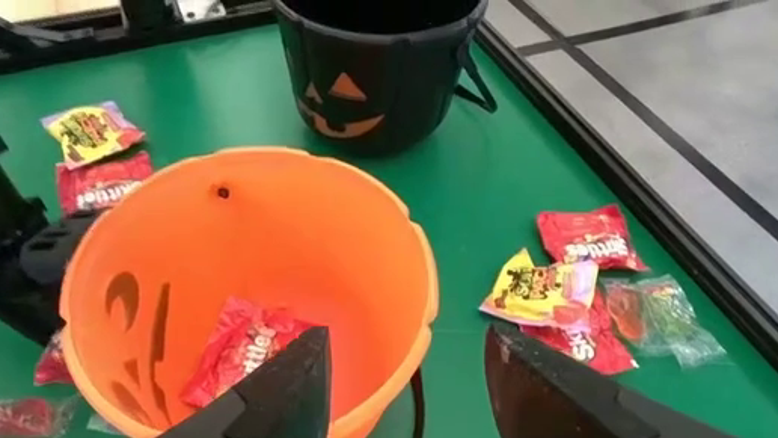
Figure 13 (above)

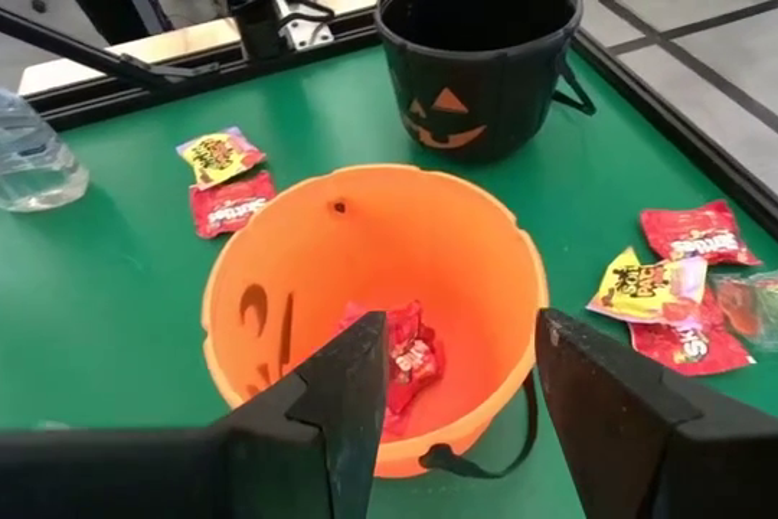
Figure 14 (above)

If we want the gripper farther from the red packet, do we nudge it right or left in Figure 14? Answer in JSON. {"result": "right"}
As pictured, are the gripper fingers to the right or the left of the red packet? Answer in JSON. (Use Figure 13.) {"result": "right"}
